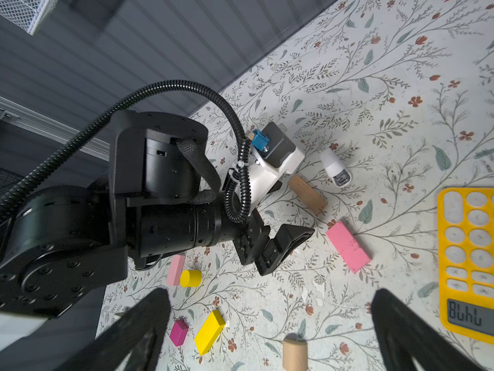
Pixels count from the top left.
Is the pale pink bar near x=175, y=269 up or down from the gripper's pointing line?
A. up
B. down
B
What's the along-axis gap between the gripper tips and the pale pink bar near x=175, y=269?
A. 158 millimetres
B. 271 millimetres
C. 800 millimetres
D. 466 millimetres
B
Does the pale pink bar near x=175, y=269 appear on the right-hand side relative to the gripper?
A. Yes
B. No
B
